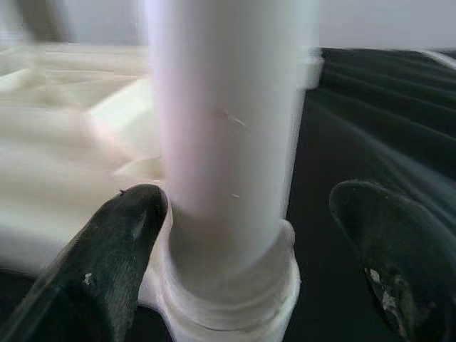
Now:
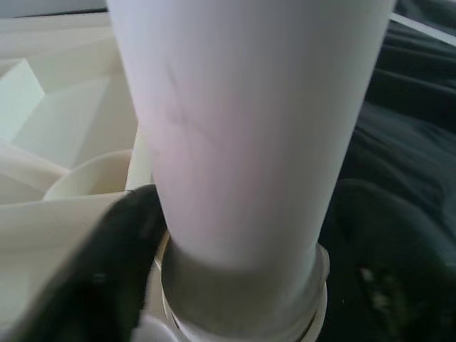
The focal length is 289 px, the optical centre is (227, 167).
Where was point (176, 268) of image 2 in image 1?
on the gripper
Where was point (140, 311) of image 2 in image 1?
on the gripper
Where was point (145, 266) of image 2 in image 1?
on the gripper
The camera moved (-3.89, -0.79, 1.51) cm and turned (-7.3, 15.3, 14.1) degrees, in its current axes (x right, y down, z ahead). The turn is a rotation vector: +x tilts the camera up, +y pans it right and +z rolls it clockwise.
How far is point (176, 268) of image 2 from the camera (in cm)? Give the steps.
In image 1: it moves with the camera, so can't triangulate
Depth ≈ 7.4 cm
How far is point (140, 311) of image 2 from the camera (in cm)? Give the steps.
In image 1: it moves with the camera, so can't triangulate
Depth ≈ 6.5 cm
